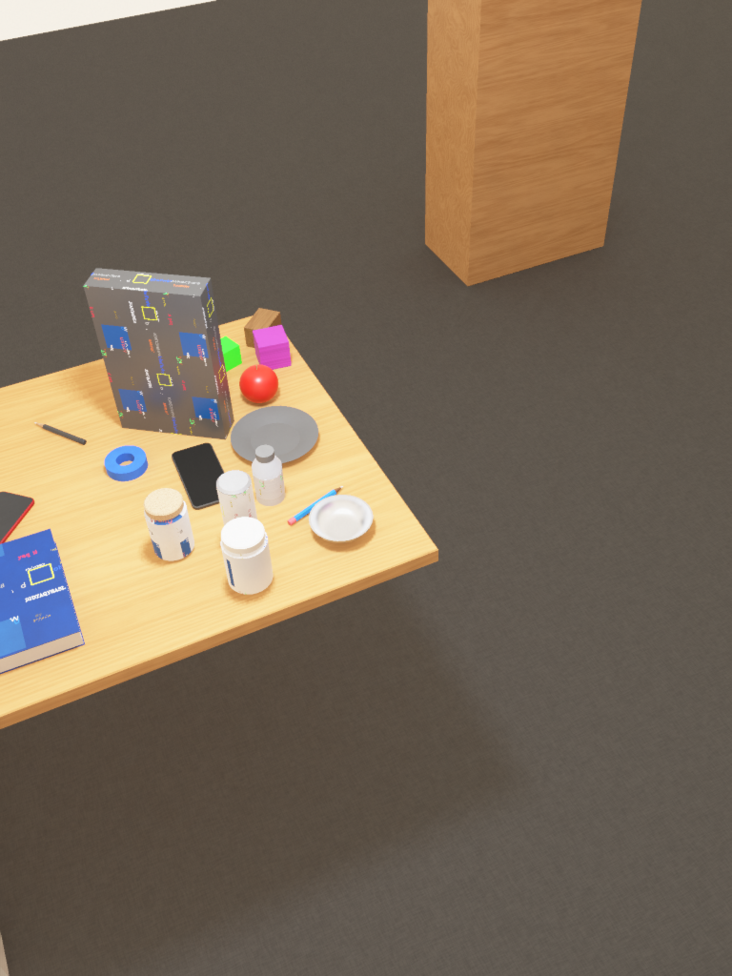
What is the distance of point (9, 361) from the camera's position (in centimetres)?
315.0

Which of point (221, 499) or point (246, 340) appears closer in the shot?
point (221, 499)

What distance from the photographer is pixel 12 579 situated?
148.7 cm

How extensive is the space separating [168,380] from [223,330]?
0.345 m

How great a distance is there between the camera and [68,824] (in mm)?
2010

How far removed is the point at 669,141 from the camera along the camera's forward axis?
161.48 inches

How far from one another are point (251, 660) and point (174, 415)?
775 mm

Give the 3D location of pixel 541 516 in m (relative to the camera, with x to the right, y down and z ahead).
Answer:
(0.465, 0.074, 2.588)

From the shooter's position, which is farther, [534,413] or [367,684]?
[534,413]

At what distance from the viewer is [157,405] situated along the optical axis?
1.721m

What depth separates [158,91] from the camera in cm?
464.1

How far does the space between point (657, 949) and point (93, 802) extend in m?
1.147

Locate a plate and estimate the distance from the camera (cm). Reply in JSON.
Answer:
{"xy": [275, 432], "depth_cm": 175.2}

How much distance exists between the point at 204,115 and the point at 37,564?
3.441 metres

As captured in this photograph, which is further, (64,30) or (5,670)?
(64,30)

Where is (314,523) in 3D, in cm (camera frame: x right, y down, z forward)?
(-8.3, 5.7, 157.3)

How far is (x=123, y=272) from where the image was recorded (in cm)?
159.1

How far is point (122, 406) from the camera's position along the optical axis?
1.740 m
